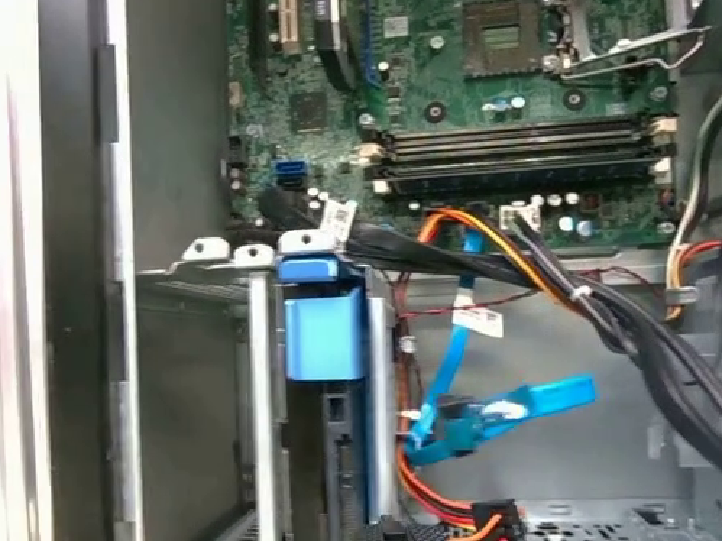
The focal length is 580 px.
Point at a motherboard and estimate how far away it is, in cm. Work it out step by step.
Location: (402, 96)
Edges: (230, 114), (672, 114)
Size in pixels = 672 − 230 = 442 px
Real size ≈ 24.1 cm
Distance from the camera = focal length × real size / size in pixels = 580 × 24.1 / 442 = 31.6 cm
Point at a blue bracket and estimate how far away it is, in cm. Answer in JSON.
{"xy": [470, 421], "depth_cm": 21.6}
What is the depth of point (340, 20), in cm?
25.7
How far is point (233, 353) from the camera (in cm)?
34.2
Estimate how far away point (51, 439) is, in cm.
17.7
